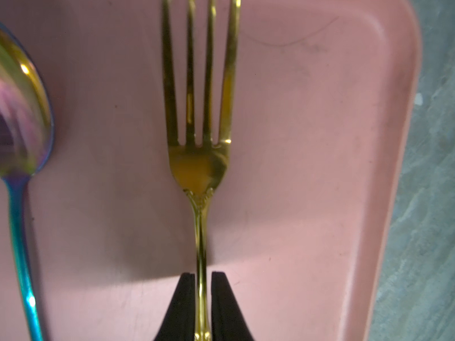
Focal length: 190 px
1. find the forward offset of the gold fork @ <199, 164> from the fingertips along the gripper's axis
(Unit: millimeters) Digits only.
21
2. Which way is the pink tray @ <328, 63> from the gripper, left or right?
right
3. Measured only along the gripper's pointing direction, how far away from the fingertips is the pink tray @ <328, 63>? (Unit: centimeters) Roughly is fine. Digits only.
5
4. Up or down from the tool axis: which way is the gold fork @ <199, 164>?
up
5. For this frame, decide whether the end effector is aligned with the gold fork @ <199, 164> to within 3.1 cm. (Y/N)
N
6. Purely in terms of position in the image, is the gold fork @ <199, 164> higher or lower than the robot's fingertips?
higher
